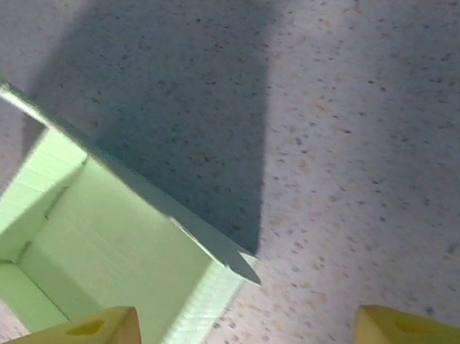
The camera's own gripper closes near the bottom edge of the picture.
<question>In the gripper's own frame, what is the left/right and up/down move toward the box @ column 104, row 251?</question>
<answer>8.9 cm left and 10.2 cm down</answer>
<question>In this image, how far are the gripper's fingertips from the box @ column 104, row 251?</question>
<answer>about 21.0 cm</answer>
